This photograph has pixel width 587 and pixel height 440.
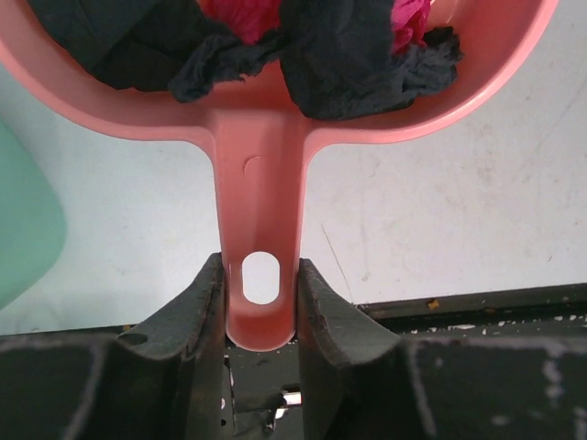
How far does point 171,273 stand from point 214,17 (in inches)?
10.09

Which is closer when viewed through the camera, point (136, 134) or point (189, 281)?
point (136, 134)

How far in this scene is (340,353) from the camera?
0.069 metres

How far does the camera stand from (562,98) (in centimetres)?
34.9

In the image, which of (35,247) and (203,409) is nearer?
(203,409)

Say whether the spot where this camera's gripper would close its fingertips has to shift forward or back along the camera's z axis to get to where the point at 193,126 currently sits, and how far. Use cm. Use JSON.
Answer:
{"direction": "back", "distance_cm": 4.4}

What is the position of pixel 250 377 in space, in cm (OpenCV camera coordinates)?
(-3.7, 13.7, 34.0)

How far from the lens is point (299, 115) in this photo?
0.109m

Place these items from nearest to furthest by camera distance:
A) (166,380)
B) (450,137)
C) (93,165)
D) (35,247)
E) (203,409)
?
(166,380) < (203,409) < (35,247) < (93,165) < (450,137)

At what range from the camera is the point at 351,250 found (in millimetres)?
341

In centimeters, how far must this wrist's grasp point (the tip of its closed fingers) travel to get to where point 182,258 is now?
19.6

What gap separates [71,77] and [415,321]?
330mm

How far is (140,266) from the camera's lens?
323 mm

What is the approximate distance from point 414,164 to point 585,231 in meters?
0.170

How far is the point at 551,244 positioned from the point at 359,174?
186 mm

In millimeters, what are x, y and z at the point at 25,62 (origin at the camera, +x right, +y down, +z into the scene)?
(-66, -39, 93)

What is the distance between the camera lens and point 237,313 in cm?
13.6

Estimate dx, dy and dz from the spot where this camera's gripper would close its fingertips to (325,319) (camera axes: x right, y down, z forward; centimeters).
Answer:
(1.7, 0.4, -5.8)

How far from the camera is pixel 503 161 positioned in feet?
1.143

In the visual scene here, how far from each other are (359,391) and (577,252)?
1.308 feet

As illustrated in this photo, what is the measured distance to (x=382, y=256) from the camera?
13.57 inches

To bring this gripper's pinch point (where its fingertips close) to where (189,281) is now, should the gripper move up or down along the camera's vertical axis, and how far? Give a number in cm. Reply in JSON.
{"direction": "down", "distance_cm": 3.4}

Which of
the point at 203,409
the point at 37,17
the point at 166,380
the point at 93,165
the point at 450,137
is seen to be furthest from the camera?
the point at 450,137

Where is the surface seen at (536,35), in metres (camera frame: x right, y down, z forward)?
(0.058, -0.044, 0.097)

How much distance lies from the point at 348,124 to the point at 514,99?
0.993 feet

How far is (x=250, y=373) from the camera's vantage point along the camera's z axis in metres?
0.340

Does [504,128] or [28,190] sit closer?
[28,190]
